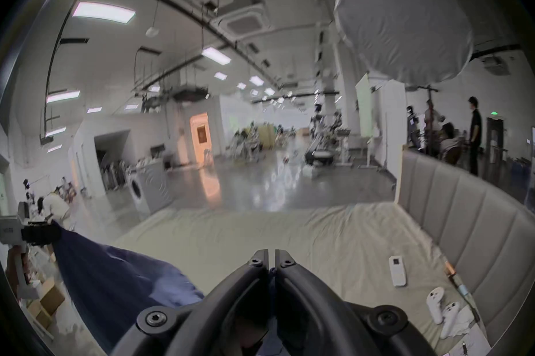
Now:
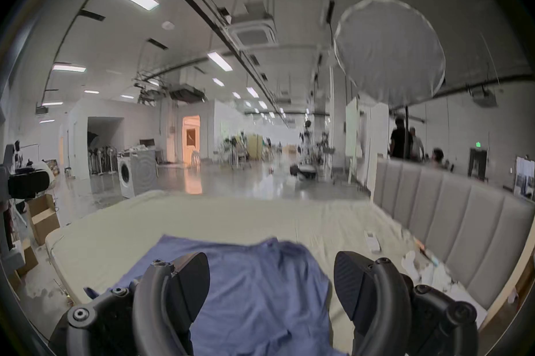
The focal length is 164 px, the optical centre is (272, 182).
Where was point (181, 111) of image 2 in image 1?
[188, 112]
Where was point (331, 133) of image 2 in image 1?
[344, 112]
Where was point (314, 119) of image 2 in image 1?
[325, 98]
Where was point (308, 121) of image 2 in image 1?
[318, 105]
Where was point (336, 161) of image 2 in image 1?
[353, 142]
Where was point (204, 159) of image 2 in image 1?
[217, 156]
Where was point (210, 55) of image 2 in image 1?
[204, 51]
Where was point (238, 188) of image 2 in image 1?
[254, 184]
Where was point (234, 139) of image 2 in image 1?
[244, 131]
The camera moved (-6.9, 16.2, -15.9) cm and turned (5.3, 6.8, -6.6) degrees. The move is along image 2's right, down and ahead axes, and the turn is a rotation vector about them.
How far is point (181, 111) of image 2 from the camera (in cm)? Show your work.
Match in image 1: (188, 112)
Lens distortion: too large to triangulate
Depth ≈ 678.2 cm
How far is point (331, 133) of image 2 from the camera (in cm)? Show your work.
Match in image 1: (344, 112)
Lens distortion: too large to triangulate
Depth ≈ 557.3 cm
